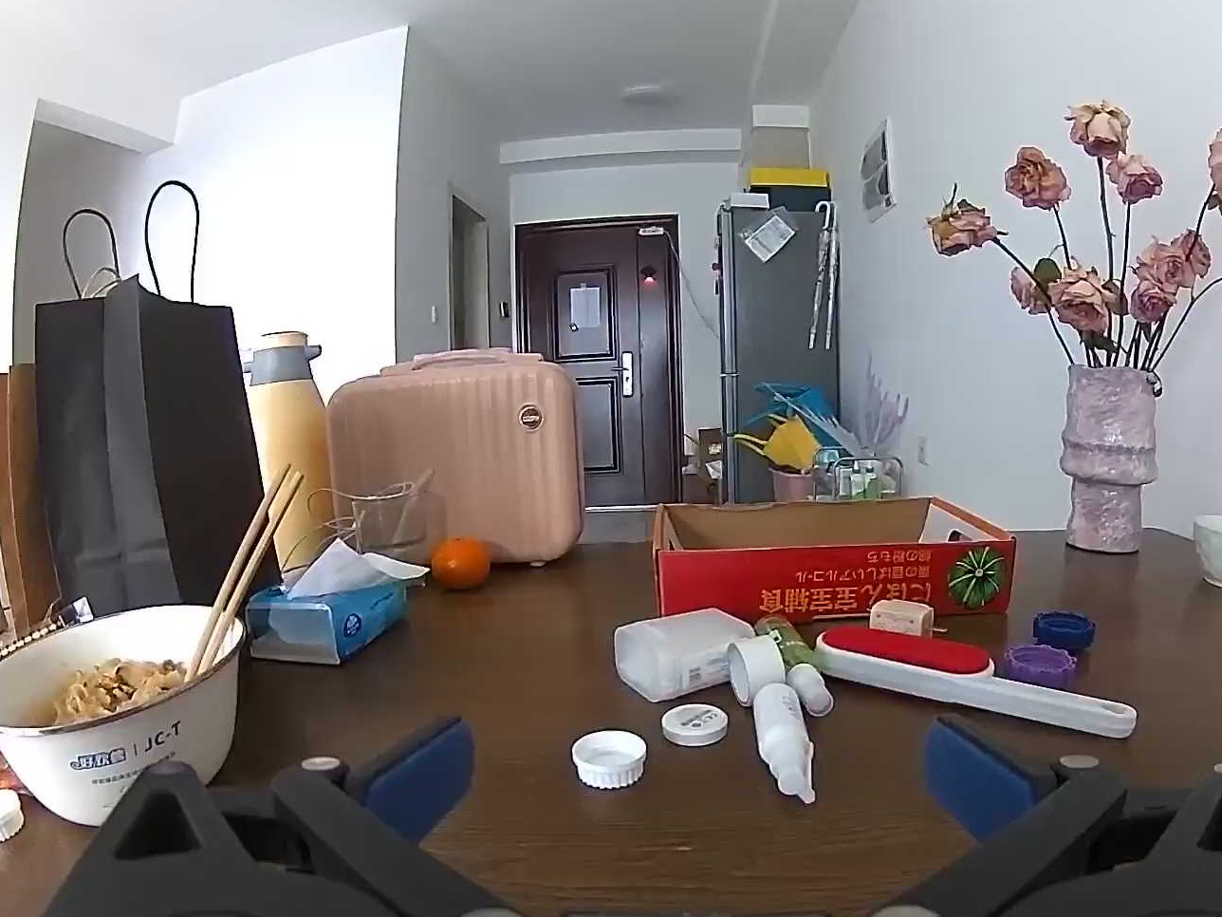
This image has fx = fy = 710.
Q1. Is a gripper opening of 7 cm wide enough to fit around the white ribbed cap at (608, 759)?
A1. Yep

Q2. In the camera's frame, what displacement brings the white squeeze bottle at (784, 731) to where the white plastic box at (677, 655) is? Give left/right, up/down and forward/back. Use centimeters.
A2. Left: 6.2 cm; up: 3.0 cm; forward: 8.7 cm

